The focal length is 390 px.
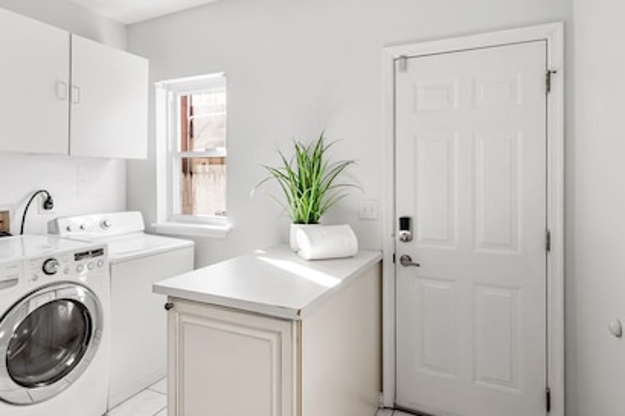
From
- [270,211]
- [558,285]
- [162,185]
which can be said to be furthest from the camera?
[162,185]

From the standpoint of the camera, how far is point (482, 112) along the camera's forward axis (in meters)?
2.04

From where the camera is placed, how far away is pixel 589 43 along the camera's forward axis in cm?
161

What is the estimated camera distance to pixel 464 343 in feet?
7.17

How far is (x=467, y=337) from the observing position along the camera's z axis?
2.17 metres

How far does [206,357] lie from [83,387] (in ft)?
3.46

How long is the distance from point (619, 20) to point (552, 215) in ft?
3.24

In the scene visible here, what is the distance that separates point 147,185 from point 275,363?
2263 millimetres

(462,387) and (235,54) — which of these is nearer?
(462,387)

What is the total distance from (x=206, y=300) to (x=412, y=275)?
4.02ft

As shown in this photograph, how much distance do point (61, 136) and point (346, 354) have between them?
2113 mm

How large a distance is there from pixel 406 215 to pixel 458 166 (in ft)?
1.27

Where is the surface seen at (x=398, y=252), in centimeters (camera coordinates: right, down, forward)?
(49, 24, 229)

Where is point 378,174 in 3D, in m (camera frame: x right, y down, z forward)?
(0.38, -0.21, 2.31)

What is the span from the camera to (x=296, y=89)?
2.53 meters

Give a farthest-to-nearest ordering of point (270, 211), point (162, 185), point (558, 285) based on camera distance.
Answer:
point (162, 185), point (270, 211), point (558, 285)

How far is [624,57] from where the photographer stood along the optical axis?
1.20m

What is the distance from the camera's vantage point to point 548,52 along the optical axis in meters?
1.91

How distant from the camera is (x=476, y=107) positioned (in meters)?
2.06

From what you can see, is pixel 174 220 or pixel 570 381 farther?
pixel 174 220

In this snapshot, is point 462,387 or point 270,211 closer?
point 462,387

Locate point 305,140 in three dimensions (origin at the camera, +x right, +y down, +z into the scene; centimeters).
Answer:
(-5, -45, 253)

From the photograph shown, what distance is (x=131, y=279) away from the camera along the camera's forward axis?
240 cm
